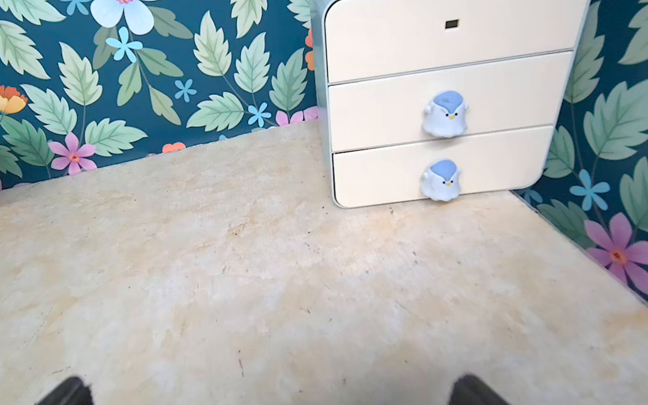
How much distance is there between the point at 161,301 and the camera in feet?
0.881

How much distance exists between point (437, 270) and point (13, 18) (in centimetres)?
49.3

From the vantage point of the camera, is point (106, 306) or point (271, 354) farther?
point (106, 306)

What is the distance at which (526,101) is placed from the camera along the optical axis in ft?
0.931

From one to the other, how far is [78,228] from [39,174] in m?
0.184

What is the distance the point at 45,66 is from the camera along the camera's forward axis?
387mm

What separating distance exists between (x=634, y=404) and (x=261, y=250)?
8.93 inches

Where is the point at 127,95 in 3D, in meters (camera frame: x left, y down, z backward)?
(0.249, -0.127, -0.429)

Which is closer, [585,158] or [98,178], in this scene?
[585,158]

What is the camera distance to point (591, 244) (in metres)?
0.342

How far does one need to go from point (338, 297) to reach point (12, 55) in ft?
1.469

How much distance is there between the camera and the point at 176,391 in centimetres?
21.7

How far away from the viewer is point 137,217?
0.349 meters

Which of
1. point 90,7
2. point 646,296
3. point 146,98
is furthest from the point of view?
point 146,98

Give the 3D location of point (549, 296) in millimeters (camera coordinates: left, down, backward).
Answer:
(-137, 54, -265)

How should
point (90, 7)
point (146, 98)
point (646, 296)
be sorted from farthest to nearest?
point (146, 98) → point (90, 7) → point (646, 296)

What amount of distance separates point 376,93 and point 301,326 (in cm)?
16.1

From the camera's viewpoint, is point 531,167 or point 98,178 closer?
point 531,167

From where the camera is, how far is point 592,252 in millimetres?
344

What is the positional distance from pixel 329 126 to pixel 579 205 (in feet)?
0.702

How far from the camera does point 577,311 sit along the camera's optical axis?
256 mm

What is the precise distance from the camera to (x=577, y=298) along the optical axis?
26.4cm

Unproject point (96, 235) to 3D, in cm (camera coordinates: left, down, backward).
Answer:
(22.2, 3.0, -33.2)
